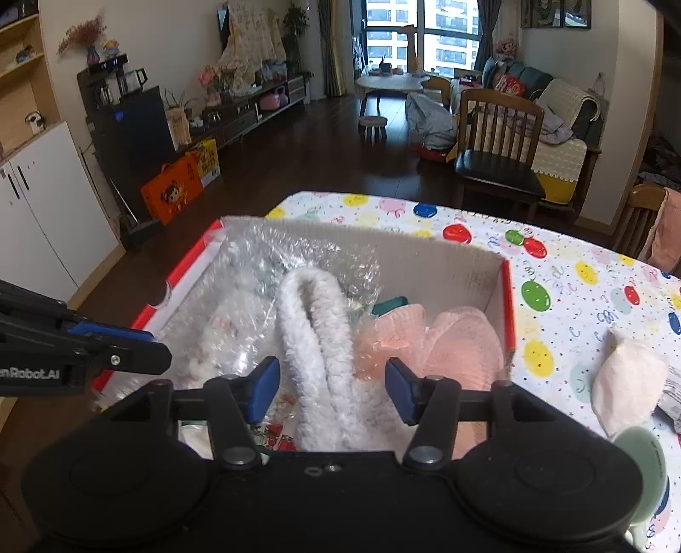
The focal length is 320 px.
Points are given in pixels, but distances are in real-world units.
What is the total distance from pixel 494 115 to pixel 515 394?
167.0cm

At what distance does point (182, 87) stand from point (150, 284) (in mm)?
1789

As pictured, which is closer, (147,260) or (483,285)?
(483,285)

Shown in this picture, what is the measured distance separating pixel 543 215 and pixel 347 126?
6.871 ft

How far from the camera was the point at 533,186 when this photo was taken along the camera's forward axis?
1135 mm

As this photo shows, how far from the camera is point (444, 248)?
252mm

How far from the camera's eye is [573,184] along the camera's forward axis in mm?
1350

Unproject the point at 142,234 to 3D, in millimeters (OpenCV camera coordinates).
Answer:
(-1215, -358, 1732)

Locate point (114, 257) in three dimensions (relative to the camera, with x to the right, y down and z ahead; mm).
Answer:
(-1370, -209, 1636)

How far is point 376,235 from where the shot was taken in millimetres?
265

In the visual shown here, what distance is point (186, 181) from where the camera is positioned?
1.947 meters

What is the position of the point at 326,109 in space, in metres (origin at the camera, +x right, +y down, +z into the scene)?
(-0.092, -2.209, 3.424)

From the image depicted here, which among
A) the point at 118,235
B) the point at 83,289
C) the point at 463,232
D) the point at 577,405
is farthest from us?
the point at 118,235

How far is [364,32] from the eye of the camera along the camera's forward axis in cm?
352.1

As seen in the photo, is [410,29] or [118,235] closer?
[118,235]

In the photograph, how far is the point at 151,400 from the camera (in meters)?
0.074

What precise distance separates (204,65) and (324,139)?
4.480ft

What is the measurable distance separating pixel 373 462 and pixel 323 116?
12.278 feet

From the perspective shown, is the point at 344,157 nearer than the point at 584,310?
No

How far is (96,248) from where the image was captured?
1489 mm

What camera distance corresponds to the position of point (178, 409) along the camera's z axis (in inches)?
3.09

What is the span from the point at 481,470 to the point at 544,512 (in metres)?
0.016

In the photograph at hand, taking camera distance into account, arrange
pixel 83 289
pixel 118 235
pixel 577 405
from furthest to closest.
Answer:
pixel 118 235 > pixel 83 289 > pixel 577 405
